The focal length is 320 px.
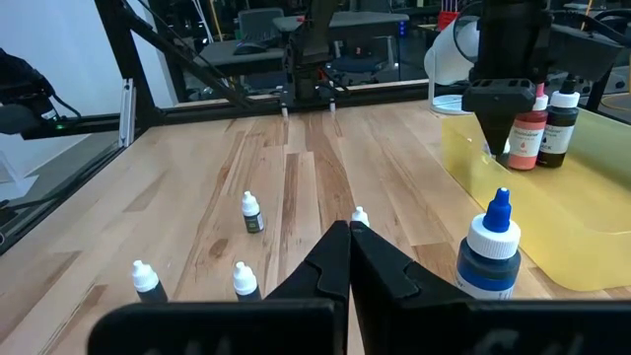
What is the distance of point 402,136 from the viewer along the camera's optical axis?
1.820 feet

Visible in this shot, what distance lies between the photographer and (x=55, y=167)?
1.875 feet

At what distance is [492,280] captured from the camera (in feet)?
0.608

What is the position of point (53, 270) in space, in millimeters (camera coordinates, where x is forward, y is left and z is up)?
(330, 275, -96)

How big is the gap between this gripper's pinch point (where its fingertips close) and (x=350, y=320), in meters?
0.170

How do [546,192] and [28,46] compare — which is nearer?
[546,192]

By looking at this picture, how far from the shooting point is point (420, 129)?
0.579m

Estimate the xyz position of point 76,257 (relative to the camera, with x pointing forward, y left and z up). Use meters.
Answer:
(0.345, 0.262, -0.086)

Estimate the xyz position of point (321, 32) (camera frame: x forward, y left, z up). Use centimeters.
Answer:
(60.1, -0.9, 27.6)

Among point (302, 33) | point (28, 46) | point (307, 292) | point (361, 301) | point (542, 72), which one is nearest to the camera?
point (307, 292)

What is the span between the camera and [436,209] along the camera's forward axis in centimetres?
36.6

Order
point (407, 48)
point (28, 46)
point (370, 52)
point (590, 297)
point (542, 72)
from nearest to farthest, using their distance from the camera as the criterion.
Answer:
1. point (590, 297)
2. point (542, 72)
3. point (28, 46)
4. point (370, 52)
5. point (407, 48)

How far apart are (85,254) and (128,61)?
47.9 cm

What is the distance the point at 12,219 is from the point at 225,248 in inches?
11.71

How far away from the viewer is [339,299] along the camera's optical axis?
58 millimetres

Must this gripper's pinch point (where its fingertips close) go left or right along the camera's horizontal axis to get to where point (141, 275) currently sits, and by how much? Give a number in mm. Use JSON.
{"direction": "left", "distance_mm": 153}

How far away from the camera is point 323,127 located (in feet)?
2.055

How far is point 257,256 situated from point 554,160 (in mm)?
390

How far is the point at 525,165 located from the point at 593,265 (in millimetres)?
208

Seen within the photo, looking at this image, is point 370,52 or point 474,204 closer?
point 474,204

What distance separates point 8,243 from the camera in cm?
37.3

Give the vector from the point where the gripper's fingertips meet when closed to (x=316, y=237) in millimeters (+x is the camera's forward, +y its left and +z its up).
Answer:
(234, 11, -44)

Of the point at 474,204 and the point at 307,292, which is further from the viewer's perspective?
the point at 474,204

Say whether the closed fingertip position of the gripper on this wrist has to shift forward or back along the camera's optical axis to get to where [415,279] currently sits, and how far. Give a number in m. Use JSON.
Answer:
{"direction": "back", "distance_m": 0.044}

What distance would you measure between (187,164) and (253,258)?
282mm

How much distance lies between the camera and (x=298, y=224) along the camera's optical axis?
1.203ft

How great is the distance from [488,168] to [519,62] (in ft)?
0.343
